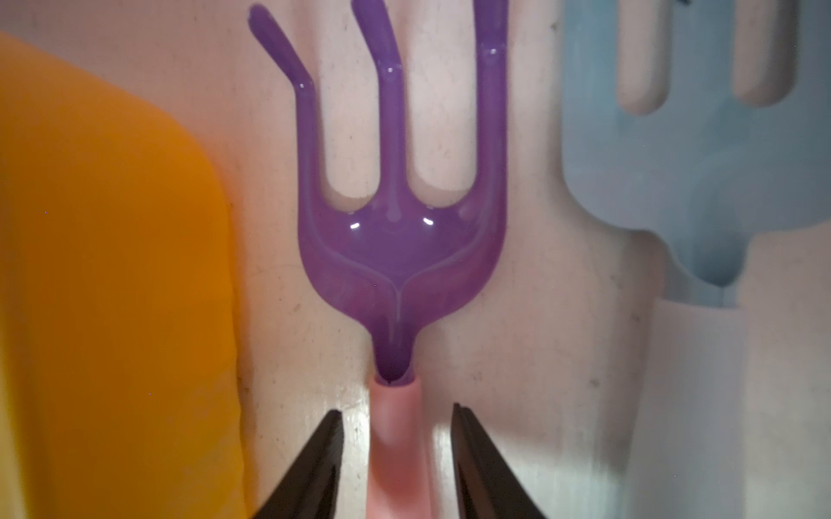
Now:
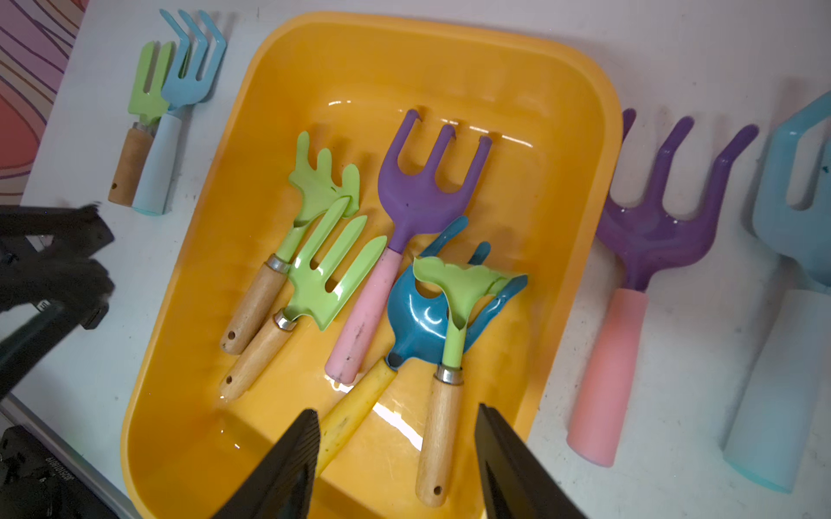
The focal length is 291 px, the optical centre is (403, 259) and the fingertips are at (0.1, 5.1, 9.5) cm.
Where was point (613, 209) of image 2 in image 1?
[335, 225]
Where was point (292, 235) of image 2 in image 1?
out of view
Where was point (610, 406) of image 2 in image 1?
out of view
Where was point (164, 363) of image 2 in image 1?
out of view
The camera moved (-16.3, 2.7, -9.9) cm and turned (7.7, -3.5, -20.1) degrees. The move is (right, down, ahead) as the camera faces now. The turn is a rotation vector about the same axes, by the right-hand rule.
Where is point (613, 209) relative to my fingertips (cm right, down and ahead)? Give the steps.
Match in image 1: (335, 225)
Lens distortion: small
With the camera's turn undone = (335, 225) rotated by (-7.7, 3.5, 20.1) degrees = (363, 246)
Disparity in x = 363 - 613 = -250 px
Pixels from centre = 363 - 403 = -40 px
Depth = (focal length * move right - pixels from centre * move ahead) / disparity = (291 * (-16.3) - (-40) * (-9.9)) / (-250) = (-4743.3 - 396) / (-250) = -5139.3 / (-250) = 20.6 cm
Right of the camera ~ 15.0 cm
Down from the camera ~ -3.3 cm
From the fingertips = (right, down, depth) - fingertips = (15.0, -3.3, 20.6) - (0.1, 5.1, 9.5) = (14.9, -8.4, 11.1) cm
If I closed now, would that point be between the fingertips? no
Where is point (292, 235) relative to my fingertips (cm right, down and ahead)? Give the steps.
Match in image 1: out of view, so can't triangulate
Depth ~ 26.2 cm
Right of the camera ~ -9.9 cm
Down from the camera ~ -1.9 cm
From the fingertips = (right, down, depth) - fingertips = (-9.9, -1.9, 26.2) - (0.1, 5.1, 9.5) = (-10.0, -7.0, 16.7) cm
If I closed now, would that point be between the fingertips? no
